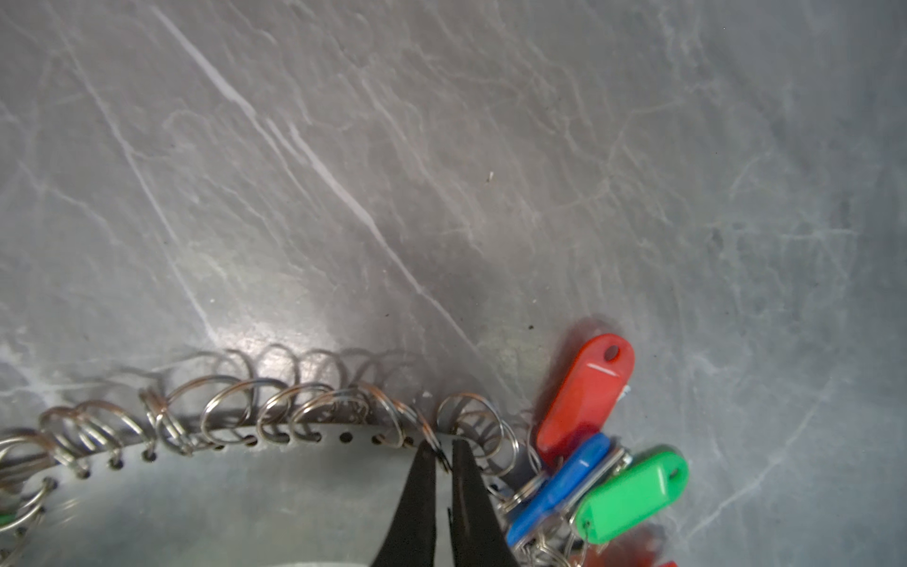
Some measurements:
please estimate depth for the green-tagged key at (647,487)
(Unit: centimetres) The camera is 11.8 centimetres from the green-tagged key at (647,487).
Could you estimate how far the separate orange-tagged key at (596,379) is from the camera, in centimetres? Close to 11.0 centimetres.
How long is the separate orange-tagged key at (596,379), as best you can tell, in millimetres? Maybe 50 millimetres.
